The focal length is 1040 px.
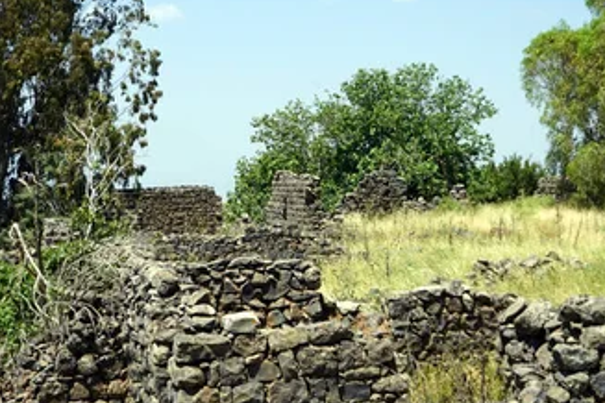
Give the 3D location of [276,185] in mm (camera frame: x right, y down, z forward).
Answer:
(-676, -409, 26950)

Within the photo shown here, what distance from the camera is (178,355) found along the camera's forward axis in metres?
7.59

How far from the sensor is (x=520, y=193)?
40.7m

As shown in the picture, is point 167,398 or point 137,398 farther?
point 137,398

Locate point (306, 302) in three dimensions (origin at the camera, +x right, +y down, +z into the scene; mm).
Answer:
(39, 1126, 11644)

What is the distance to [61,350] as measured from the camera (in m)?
11.0

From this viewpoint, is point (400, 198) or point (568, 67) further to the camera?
point (568, 67)

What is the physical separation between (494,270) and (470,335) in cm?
551

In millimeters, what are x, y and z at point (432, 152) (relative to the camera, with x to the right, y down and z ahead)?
(4871, -1852, 39381)

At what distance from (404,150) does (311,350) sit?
3091 centimetres

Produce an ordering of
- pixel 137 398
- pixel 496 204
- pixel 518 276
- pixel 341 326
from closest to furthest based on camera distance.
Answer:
1. pixel 341 326
2. pixel 137 398
3. pixel 518 276
4. pixel 496 204

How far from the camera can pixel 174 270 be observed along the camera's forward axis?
1105 centimetres

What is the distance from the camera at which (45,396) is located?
10.9 m

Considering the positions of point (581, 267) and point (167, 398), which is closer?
point (167, 398)

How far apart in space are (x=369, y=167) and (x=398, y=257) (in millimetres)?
18754

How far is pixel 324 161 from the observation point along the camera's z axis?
127 ft

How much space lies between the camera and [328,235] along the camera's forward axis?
23.6 m

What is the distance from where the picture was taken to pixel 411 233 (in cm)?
2388

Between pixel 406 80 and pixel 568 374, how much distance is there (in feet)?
109

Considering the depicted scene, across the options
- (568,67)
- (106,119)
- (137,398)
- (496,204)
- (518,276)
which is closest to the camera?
(137,398)

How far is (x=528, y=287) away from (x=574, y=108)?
85.0ft

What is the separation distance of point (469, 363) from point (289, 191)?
1562 centimetres

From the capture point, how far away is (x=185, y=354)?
762cm
